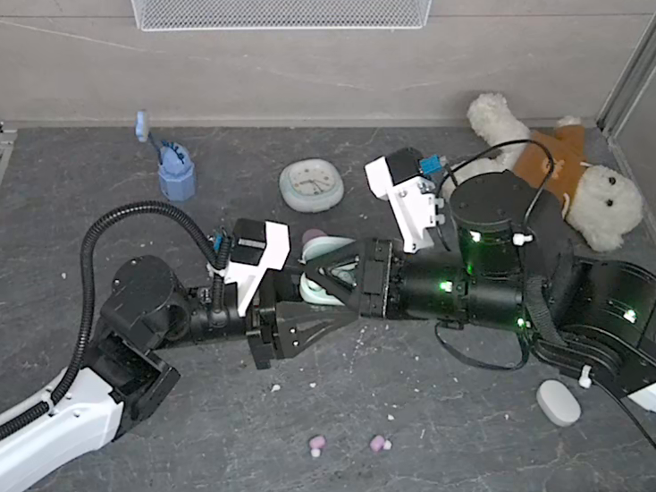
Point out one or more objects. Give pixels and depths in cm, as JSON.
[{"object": "white earbud case", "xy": [554, 404], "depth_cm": 86.4}]
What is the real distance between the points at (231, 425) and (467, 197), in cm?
55.3
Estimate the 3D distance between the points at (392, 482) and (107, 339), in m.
0.440
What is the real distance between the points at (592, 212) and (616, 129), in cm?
31.9
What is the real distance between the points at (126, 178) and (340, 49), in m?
0.442
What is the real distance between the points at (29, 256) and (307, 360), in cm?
48.2
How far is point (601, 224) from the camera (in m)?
1.039
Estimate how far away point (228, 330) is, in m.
0.615
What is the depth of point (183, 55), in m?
1.164
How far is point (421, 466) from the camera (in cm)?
84.2
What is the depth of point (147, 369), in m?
0.607
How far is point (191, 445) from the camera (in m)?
0.860
